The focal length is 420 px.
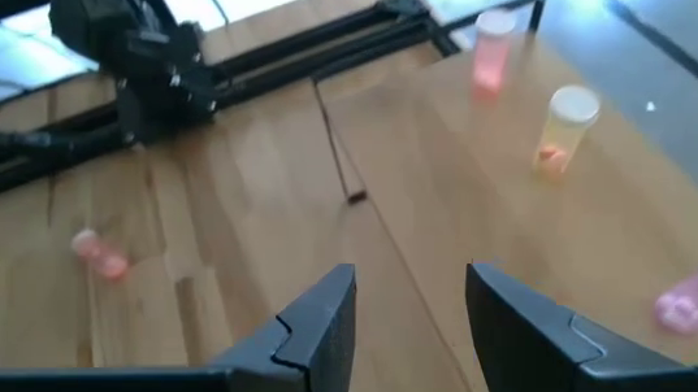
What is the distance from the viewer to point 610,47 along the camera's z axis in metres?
1.64

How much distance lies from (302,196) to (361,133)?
17.7 cm

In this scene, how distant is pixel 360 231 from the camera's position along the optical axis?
452 mm

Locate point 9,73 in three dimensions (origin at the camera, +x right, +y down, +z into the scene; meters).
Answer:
(-0.519, -0.188, 0.687)

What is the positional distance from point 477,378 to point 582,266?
94 mm

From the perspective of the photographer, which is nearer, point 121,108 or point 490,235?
point 490,235

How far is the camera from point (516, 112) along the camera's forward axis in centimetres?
31.7

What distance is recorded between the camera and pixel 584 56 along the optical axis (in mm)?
1630

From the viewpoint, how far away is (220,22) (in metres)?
0.69

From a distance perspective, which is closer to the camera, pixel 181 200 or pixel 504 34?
pixel 504 34

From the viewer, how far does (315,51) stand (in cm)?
61.3

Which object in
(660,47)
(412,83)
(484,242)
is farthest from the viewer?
(660,47)

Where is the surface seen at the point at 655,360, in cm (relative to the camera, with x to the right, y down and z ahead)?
(4.4, 2.4, 5.7)

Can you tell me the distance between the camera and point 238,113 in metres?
0.58

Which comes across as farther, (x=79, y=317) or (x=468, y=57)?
(x=79, y=317)

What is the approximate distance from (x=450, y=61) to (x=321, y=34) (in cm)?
30.9

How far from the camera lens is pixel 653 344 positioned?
216mm

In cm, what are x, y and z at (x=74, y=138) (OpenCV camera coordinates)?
(-34.4, -7.3, 55.6)

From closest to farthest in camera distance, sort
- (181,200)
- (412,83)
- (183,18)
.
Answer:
(412,83)
(181,200)
(183,18)

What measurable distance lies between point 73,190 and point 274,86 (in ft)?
0.93

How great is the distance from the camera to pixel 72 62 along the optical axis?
68.2cm

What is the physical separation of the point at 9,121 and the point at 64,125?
0.378 ft

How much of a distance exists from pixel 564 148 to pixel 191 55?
1.637ft
